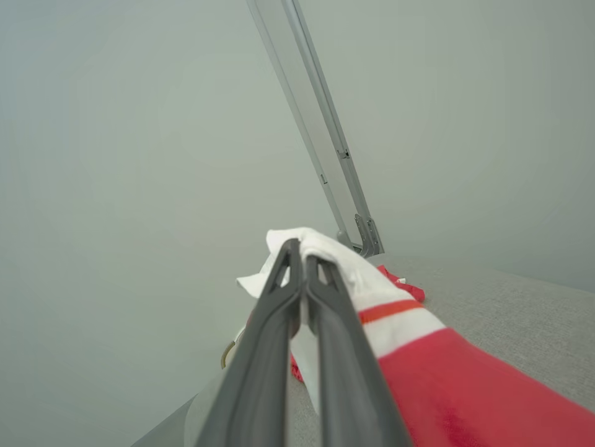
How far is the point at (489,297) from where the picture was taken, in cm?
Answer: ~43.0 cm
Work out how much farther the point at (543,307) lies from the camera than the point at (589,347) does. (Unit: cm)
Answer: ~6.8 cm
Which is nearest the camera out of the point at (516,307) and the point at (542,354)?
Answer: the point at (542,354)
Is it the point at (572,360) or the point at (495,336) that's farther from the camera?
Answer: the point at (495,336)
Give me the direct distance from the point at (489,297) to the point at (543,307). (Unit: cm)
Answer: ~6.2 cm
